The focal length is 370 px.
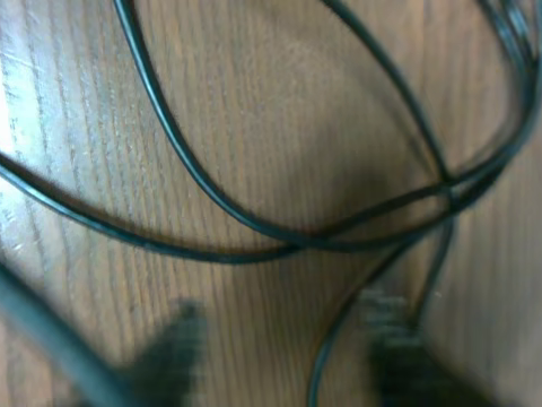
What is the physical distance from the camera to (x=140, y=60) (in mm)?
132

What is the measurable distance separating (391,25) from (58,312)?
182 mm

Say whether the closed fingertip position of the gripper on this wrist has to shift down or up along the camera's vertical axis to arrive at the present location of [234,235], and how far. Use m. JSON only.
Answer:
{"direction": "up", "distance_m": 0.021}

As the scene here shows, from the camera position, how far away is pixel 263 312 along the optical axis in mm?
160

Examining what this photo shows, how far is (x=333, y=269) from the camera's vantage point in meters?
0.170

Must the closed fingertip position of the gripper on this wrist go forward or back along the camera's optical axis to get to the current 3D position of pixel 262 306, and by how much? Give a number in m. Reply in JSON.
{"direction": "forward", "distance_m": 0.065}

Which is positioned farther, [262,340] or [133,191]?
[262,340]

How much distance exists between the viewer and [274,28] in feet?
0.484

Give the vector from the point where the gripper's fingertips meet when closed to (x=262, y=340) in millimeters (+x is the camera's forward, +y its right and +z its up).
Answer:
(67, -5, -26)

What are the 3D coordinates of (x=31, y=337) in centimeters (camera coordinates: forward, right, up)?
(13.1, -8.6, -4.8)

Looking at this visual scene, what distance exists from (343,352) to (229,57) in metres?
0.143

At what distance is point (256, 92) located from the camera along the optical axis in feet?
0.486

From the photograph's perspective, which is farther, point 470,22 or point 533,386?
point 533,386

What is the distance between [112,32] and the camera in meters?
0.128

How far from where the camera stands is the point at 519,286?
0.703 feet

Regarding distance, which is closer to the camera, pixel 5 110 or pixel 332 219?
pixel 5 110

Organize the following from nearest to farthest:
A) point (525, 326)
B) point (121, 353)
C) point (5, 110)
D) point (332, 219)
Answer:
point (5, 110) < point (121, 353) < point (332, 219) < point (525, 326)

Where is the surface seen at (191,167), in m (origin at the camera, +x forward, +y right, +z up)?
(0.141, -0.031, 0.014)

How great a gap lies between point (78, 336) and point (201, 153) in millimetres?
83

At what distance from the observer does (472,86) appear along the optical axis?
0.606ft

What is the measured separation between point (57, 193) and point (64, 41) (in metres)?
0.052

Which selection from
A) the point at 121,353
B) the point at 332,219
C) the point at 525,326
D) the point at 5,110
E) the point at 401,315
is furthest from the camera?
the point at 525,326

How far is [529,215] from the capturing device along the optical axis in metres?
0.210

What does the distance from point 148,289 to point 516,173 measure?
20.1cm

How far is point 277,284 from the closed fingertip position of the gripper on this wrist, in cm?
6.6

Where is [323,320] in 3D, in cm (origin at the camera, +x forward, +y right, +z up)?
(17.1, 2.5, -5.5)

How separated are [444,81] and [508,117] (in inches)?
1.91
